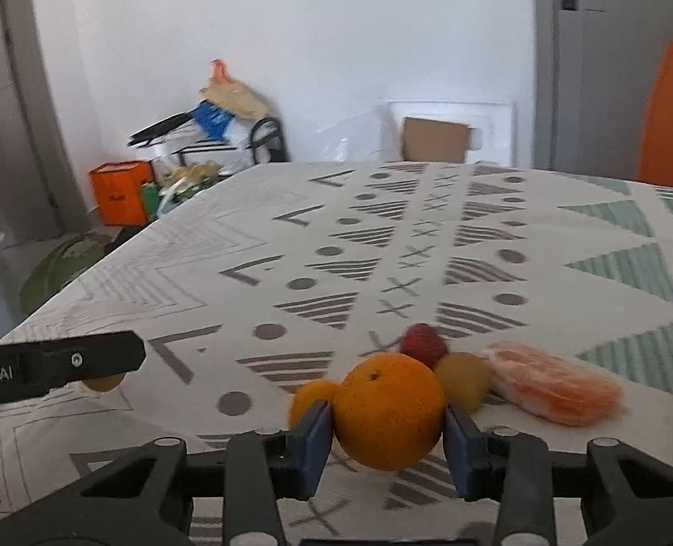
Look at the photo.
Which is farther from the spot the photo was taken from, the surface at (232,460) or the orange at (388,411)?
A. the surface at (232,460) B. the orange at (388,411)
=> B. the orange at (388,411)
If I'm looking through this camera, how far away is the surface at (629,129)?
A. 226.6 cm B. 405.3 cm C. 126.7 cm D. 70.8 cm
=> C. 126.7 cm
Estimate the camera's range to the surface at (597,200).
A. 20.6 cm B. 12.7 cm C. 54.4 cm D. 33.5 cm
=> D. 33.5 cm
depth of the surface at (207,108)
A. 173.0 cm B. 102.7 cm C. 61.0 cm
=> A. 173.0 cm
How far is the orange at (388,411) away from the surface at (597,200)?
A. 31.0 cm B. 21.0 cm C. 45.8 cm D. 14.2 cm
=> A. 31.0 cm
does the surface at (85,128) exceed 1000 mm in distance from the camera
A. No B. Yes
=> B. Yes
